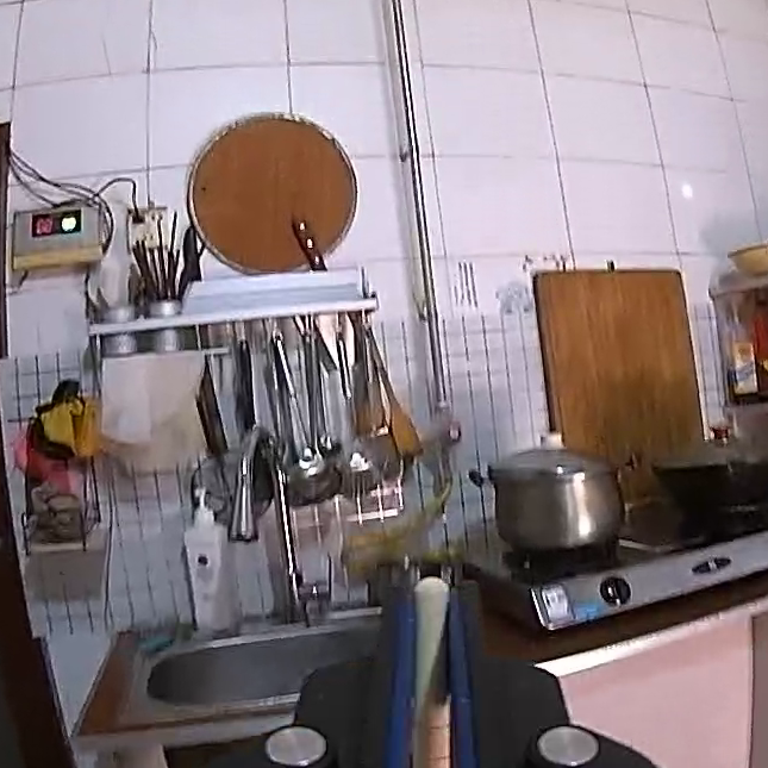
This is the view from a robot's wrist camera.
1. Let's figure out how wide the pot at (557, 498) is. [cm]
24 cm.
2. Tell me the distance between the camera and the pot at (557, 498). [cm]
127 cm.
